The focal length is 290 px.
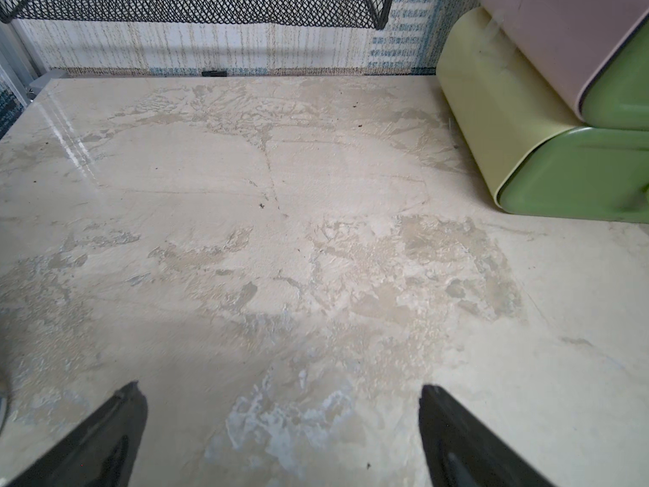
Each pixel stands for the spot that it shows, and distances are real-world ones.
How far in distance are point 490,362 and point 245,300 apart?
0.485 feet

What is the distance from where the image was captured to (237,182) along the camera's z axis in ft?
0.77

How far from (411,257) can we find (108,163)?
0.26 meters

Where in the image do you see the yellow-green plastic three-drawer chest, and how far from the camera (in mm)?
(598,179), 218 mm

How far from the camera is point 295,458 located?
0.453 feet

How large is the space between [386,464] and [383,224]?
0.14 m

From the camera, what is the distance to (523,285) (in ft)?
0.71

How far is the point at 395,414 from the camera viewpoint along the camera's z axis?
0.16m

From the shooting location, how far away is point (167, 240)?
7.63 inches

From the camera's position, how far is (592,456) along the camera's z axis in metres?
0.16

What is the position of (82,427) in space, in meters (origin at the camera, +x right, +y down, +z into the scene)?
(-0.063, 0.045, 0.068)

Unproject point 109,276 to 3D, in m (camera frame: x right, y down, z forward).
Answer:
(-0.143, 0.021, 0.172)

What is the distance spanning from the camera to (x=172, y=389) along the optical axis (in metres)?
0.14

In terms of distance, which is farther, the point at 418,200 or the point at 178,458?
the point at 418,200

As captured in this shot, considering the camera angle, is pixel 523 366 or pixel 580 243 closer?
pixel 523 366

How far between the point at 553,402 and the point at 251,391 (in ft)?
0.53

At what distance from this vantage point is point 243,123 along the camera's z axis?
0.933 feet
